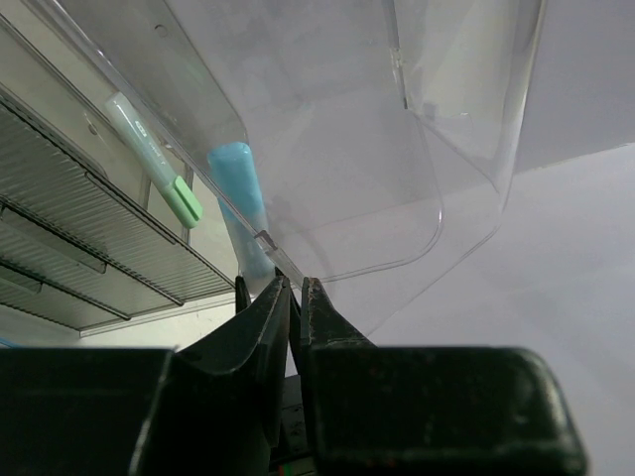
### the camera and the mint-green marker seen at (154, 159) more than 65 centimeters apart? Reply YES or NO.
NO

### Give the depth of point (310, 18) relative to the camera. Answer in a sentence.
The estimated depth of point (310, 18) from the camera is 29.9 centimeters.

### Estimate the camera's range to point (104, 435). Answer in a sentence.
The estimated depth of point (104, 435) from the camera is 3.0 centimeters.

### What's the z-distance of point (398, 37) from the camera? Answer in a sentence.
The range from the camera to point (398, 37) is 31.8 centimeters.

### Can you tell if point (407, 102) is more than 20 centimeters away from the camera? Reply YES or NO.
YES

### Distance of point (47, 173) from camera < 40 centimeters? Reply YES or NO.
YES

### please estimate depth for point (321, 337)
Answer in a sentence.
The estimated depth of point (321, 337) from the camera is 8.7 centimeters.

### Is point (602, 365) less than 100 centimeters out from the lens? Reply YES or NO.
YES

